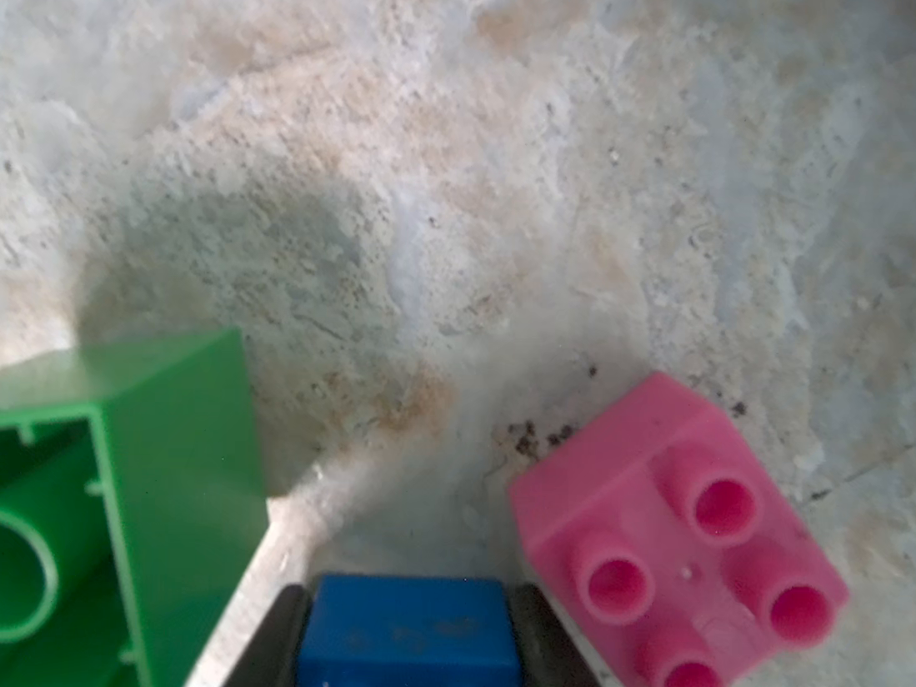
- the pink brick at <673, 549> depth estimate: 3.0 in.
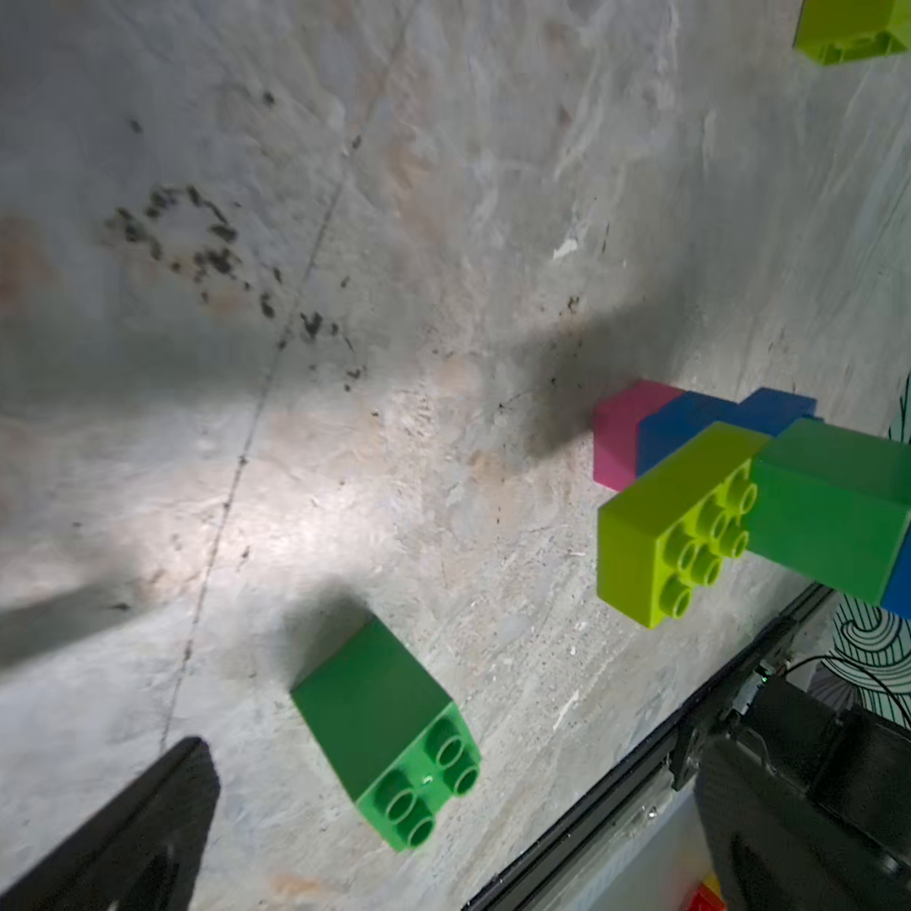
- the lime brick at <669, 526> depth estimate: 5.2 in.
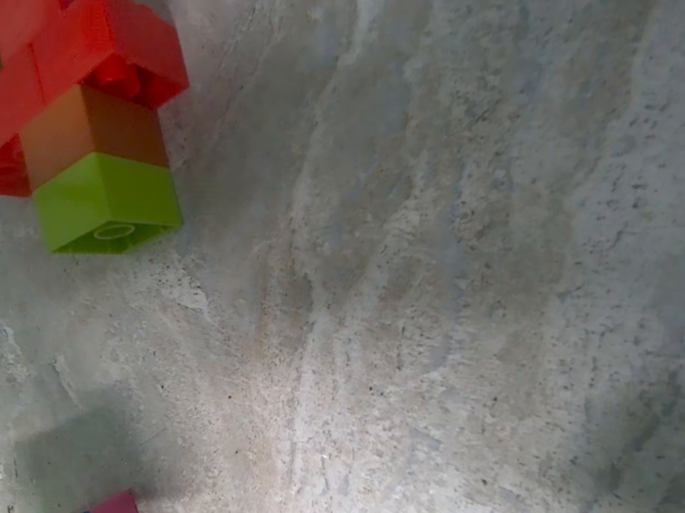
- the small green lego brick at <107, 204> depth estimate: 5.6 in.
